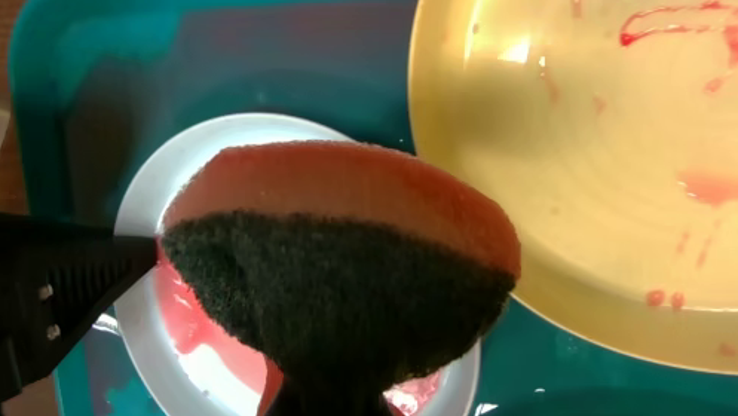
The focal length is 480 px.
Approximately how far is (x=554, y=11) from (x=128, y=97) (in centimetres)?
20.1

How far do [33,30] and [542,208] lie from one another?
0.856 feet

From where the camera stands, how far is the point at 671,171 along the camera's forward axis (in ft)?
0.55

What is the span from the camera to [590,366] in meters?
0.20

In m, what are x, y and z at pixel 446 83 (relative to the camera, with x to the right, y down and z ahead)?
(0.027, -0.043, 0.172)

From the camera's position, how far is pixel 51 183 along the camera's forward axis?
0.26 meters

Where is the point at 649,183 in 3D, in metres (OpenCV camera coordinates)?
(0.094, -0.008, 0.170)

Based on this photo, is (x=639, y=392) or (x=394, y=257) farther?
(x=639, y=392)

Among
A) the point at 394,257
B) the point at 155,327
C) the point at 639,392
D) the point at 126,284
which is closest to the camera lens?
the point at 394,257

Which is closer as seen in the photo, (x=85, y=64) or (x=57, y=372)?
(x=85, y=64)

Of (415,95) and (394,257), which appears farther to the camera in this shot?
(415,95)

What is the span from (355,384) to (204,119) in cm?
18.9

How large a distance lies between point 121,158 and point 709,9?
25.6 centimetres

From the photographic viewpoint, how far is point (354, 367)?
0.07m

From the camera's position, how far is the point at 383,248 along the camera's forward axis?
0.228 feet

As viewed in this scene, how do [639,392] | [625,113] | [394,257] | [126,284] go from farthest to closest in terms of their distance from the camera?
[126,284] > [639,392] > [625,113] > [394,257]

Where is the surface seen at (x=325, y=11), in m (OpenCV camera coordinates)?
(-0.018, -0.082, 0.200)

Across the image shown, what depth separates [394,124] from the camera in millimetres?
201

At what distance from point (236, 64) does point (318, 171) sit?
16.3 centimetres

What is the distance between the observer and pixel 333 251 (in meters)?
0.07

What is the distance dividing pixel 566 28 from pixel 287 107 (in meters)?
0.11

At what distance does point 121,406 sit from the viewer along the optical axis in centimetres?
29.5

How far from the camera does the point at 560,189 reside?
0.583ft
